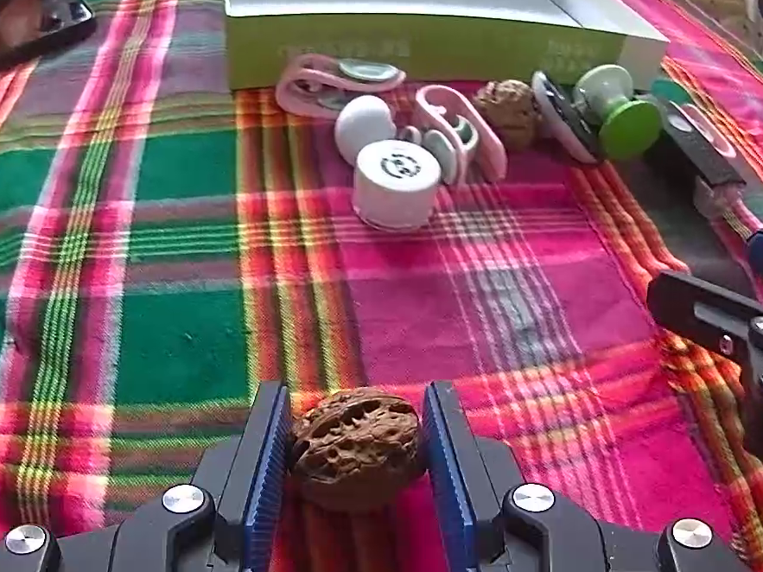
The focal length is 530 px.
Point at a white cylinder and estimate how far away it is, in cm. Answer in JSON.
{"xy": [397, 183], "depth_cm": 16.2}
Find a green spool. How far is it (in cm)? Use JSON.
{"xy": [626, 123], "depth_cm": 20.1}
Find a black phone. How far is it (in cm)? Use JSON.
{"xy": [27, 15], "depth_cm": 25.3}
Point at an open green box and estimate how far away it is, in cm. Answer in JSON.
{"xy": [423, 54], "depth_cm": 22.6}
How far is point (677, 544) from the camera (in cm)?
6.1
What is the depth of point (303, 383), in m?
0.135
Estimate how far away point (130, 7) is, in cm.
28.2
